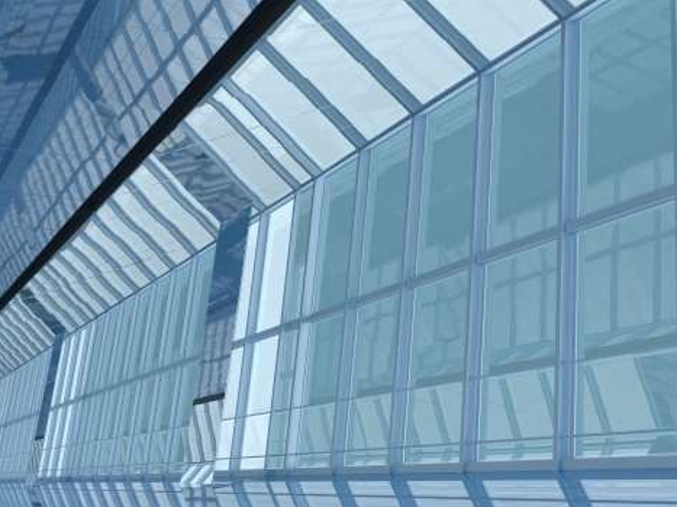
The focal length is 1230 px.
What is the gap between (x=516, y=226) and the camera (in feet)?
131

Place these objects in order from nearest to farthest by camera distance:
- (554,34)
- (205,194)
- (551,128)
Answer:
(554,34) < (205,194) < (551,128)

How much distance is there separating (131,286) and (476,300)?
17.1 meters

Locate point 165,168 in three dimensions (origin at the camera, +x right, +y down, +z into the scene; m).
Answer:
(-1.95, -0.95, 14.00)

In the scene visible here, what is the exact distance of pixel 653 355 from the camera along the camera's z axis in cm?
4051

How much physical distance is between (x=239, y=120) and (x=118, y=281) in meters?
15.8

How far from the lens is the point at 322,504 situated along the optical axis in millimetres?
12908

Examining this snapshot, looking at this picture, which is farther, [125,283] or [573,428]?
[125,283]

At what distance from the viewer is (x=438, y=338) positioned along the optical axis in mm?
38037

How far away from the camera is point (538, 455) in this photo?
37692mm

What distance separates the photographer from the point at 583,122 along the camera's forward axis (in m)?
42.7

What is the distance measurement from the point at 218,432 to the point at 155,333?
3281 centimetres

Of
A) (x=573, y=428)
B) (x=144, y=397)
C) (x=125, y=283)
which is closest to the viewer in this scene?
(x=573, y=428)

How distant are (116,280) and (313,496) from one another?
45.3 feet

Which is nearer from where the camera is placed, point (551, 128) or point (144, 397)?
point (551, 128)

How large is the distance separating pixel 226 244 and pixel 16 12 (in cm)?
1351

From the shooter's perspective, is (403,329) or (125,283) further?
(125,283)

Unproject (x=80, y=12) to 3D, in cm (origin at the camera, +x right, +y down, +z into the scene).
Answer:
(-184, -169, 856)

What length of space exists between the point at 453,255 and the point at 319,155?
21.5 m

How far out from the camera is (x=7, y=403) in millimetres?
56095

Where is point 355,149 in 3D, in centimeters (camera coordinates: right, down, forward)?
(27, -157, 1885)

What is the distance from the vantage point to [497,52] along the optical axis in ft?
46.7

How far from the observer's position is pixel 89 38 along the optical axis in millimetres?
9094
